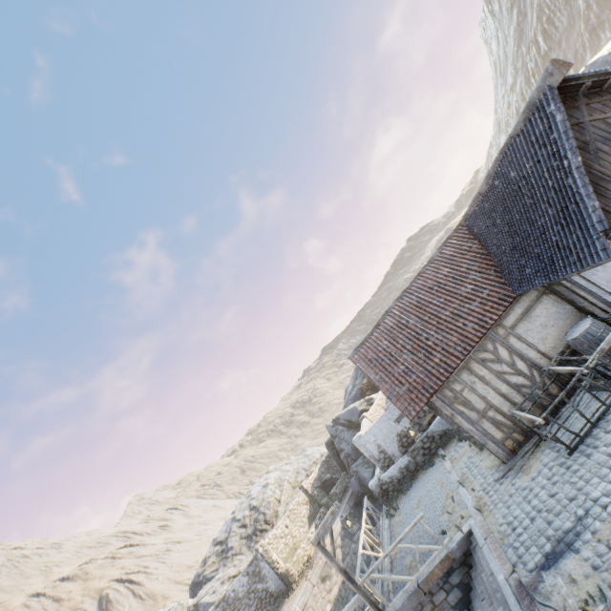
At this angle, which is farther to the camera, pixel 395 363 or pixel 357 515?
pixel 357 515

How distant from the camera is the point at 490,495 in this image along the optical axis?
30.2 feet

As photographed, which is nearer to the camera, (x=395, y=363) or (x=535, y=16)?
(x=395, y=363)

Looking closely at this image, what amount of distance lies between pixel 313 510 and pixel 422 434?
47.2ft

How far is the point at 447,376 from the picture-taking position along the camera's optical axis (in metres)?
10.0

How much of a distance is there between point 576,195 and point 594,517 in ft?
21.1

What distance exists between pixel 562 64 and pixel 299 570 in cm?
2691

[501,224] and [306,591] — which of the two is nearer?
[501,224]

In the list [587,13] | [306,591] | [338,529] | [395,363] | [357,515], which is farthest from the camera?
[587,13]

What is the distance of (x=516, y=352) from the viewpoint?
982cm

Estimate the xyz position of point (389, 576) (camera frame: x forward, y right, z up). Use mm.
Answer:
(9312, 2575, -8250)

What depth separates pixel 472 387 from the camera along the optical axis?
9992mm

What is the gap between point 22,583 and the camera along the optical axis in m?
56.5

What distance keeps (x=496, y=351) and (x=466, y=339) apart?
0.95 meters

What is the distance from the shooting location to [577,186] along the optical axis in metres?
6.23

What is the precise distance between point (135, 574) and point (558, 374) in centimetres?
6483

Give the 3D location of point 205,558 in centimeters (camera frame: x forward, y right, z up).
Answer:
(3009, -983, -2497)

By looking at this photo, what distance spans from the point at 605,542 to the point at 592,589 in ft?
2.76

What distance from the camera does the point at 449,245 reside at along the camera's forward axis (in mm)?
13273

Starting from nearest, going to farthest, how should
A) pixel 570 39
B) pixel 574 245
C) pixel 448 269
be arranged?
pixel 574 245 < pixel 448 269 < pixel 570 39

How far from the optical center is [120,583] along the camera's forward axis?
46688mm

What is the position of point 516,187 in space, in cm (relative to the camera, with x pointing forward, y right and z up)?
(852, 587, 329)

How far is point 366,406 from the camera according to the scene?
26.8 m
